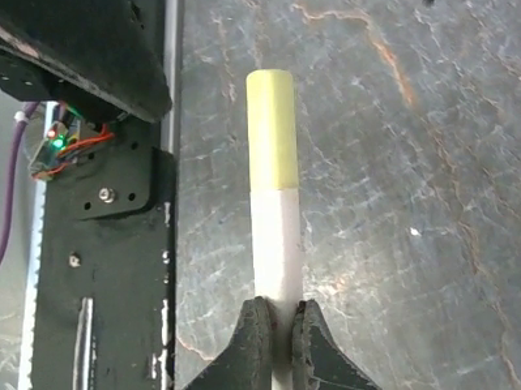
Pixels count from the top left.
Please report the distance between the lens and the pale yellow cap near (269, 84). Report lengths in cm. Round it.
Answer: Roughly 14 centimeters from the viewpoint.
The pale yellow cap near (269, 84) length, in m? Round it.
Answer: Around 0.03 meters long.
